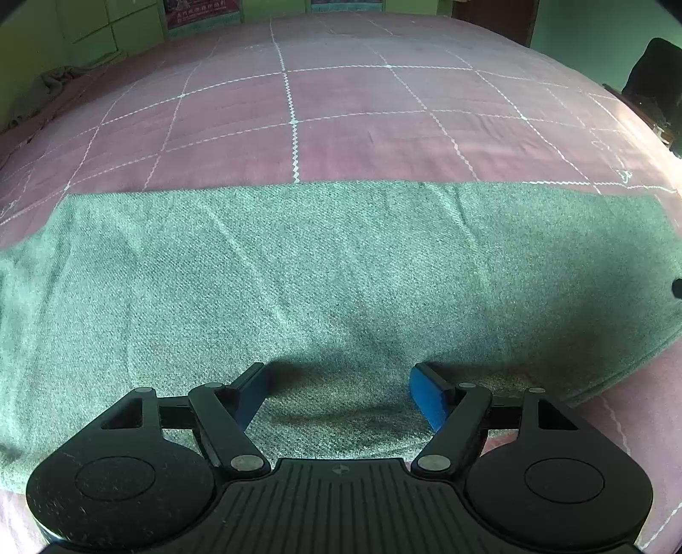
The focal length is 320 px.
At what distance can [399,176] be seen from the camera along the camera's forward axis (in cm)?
24.9

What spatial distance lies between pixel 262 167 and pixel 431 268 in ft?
0.589

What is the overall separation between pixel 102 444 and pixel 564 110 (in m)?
0.617

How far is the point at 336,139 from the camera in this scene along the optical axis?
282 millimetres

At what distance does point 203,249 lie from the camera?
189 millimetres

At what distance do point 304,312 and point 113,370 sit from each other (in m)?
0.122

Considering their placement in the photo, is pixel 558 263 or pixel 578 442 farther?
pixel 558 263

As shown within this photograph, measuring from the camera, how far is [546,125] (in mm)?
317

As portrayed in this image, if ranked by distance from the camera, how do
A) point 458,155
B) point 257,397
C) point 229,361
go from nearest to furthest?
point 257,397 → point 229,361 → point 458,155

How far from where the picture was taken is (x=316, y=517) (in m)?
0.048

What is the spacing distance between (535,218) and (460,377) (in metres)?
0.150

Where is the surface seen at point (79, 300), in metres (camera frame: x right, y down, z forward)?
(-0.188, 0.001, 0.170)

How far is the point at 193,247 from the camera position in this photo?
19.0cm

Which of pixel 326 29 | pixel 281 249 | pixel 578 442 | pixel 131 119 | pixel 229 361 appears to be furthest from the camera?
pixel 326 29

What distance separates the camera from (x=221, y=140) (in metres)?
0.292

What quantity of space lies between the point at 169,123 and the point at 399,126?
0.291 meters

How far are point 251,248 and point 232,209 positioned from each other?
4.0 cm

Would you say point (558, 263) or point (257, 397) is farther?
point (558, 263)

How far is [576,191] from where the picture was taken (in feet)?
0.782

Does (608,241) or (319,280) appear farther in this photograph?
(608,241)

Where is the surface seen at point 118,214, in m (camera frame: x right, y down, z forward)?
(-0.189, -0.071, 0.213)

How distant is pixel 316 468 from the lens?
0.062 m

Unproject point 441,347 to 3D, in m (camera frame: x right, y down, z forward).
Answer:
(0.051, 0.025, 0.159)
